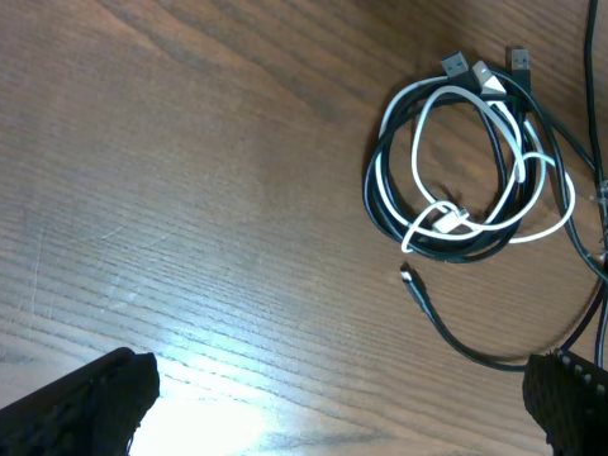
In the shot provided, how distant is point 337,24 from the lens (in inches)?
9.46

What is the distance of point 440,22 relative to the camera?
24.8cm

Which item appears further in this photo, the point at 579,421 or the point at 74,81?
the point at 74,81

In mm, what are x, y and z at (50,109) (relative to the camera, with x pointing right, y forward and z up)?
(-132, 227, 62)

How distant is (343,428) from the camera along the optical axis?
0.881ft

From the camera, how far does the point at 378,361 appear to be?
0.267m

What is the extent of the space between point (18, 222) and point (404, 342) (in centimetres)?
23.4

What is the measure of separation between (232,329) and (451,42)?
22.4 centimetres

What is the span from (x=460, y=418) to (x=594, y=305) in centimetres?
13.0

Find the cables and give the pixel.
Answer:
[468, 179]

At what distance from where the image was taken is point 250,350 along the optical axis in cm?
25.5

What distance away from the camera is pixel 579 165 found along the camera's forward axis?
0.271m

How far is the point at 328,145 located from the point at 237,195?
6.2cm

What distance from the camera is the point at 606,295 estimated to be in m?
0.284

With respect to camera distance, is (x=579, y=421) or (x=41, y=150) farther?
(x=41, y=150)

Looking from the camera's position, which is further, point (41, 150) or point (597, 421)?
point (41, 150)

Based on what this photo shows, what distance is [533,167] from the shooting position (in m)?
0.260

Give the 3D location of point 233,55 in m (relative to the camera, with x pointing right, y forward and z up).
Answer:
(-0.039, 0.235, 0.097)
